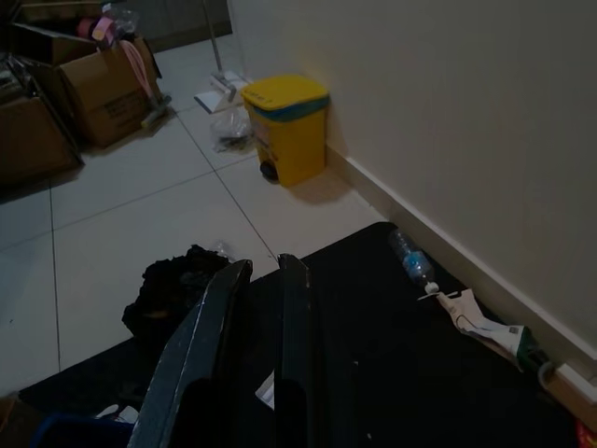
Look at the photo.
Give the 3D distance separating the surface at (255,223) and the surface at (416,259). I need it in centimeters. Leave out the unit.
50.2
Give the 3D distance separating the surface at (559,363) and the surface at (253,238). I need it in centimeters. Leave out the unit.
79.8
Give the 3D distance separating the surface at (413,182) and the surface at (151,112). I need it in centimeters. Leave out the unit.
127.0
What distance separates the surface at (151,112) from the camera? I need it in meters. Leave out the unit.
1.705
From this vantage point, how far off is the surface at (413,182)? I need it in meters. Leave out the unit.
0.977
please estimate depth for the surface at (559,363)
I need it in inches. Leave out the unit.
29.8
